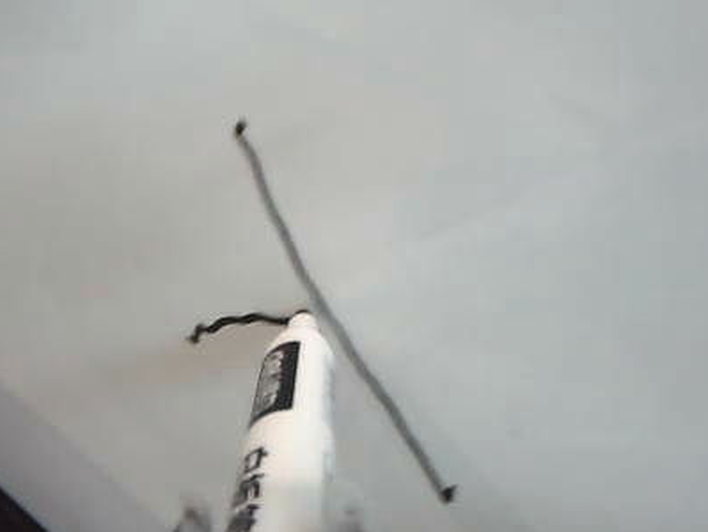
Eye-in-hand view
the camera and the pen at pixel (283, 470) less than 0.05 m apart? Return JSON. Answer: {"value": false}
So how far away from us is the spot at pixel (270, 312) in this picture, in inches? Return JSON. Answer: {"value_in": 7.8}
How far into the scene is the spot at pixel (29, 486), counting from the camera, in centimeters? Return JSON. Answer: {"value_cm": 33.8}
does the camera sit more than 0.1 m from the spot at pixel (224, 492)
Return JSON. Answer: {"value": true}
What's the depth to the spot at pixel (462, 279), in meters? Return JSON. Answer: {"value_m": 0.160}
